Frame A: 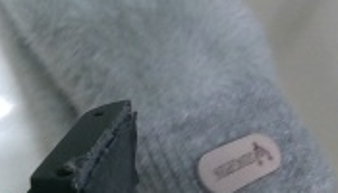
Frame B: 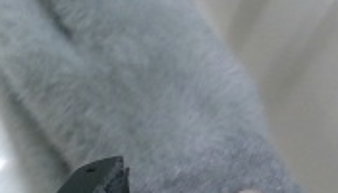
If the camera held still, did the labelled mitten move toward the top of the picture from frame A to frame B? no
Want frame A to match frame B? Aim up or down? up
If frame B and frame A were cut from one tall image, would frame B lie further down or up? up
